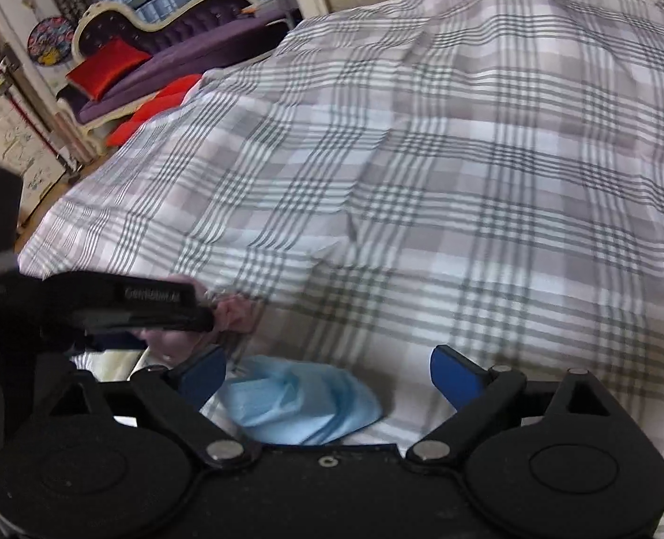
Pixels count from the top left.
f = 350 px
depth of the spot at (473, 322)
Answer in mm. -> The depth is 207 millimeters.
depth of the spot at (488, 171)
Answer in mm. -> The depth is 287 millimeters.
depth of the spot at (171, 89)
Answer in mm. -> The depth is 991 millimeters.
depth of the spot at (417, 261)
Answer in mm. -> The depth is 246 millimeters.
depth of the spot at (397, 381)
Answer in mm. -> The depth is 203 millimeters.
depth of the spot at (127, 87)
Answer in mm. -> The depth is 1301 millimeters.
